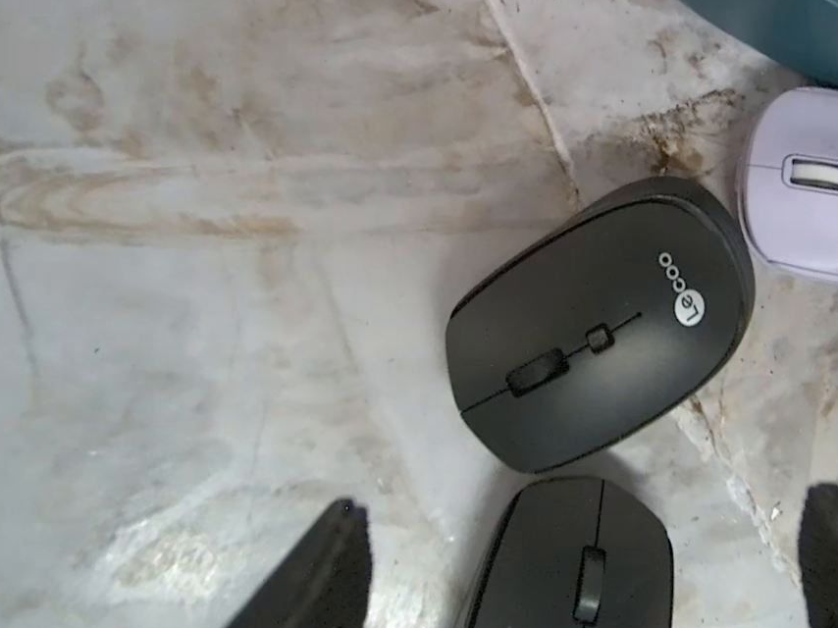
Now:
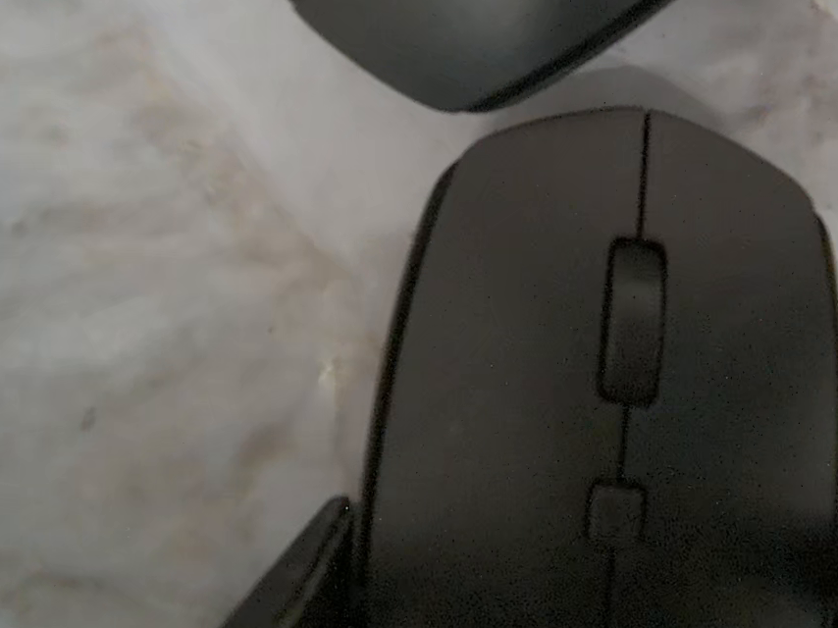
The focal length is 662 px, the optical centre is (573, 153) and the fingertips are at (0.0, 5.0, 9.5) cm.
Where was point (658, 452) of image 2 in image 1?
out of view
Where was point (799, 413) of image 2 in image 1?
out of view
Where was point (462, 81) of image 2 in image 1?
[531, 462]
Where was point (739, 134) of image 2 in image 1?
[638, 488]
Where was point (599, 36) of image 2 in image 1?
[588, 452]
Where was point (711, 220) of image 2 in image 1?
[625, 539]
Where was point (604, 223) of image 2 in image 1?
[580, 537]
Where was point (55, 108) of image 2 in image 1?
[313, 430]
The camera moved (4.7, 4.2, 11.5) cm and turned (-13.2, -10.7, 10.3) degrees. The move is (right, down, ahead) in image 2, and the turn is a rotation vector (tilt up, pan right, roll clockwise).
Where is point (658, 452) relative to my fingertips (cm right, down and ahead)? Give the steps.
Match in image 1: out of view, so can't triangulate
Estimated depth: about 7.2 cm
Right of the camera: about 0.9 cm
Down from the camera: about 3.0 cm
From the fingertips = (right, down, depth) - fingertips = (0.9, 3.0, 7.2) - (0.0, 5.0, 9.5) = (0.9, -2.0, -2.3) cm
Between the fingers? no
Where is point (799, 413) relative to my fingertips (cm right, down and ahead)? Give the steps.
Match in image 1: out of view, so can't triangulate
Estimated depth: about 7.6 cm
Right of the camera: about 2.6 cm
Down from the camera: about 2.8 cm
From the fingertips = (right, down, depth) - fingertips = (2.6, 2.8, 7.6) - (0.0, 5.0, 9.5) = (2.6, -2.2, -1.9) cm
Between the fingers? no
